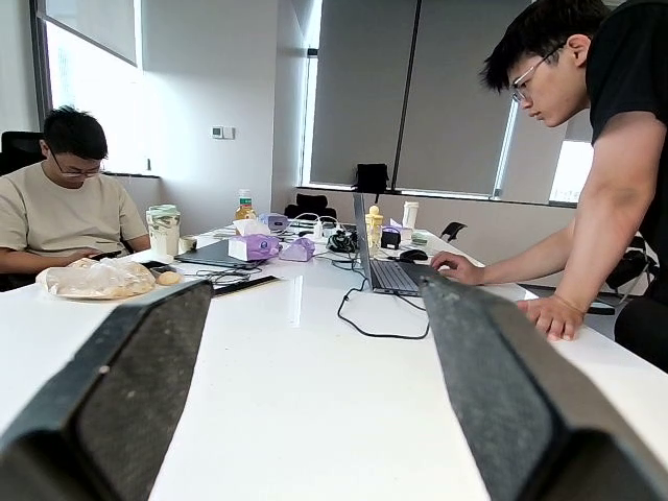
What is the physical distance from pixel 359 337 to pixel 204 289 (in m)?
0.456

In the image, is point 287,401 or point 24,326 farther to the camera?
point 24,326

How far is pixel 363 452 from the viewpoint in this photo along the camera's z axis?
30.1cm

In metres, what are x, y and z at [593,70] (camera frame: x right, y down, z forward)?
(0.524, -0.385, 0.609)

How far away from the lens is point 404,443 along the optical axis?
12.39 inches

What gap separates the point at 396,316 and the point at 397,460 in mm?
350

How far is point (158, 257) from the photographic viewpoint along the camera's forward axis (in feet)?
2.858

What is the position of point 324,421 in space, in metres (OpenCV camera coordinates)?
(0.000, 0.161, 0.336)

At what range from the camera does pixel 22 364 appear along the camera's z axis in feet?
1.269

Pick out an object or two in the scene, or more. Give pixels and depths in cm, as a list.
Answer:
- laptop (386, 266): 97.5 cm

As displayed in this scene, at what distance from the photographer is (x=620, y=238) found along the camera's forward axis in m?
0.572

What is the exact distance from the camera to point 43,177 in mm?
1067

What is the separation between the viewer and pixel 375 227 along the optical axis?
1.141 metres

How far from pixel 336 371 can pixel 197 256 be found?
0.646 meters

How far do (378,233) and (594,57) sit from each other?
2.298 ft

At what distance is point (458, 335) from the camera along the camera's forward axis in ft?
0.261

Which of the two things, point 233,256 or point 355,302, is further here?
point 233,256

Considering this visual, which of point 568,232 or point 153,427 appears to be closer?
point 153,427
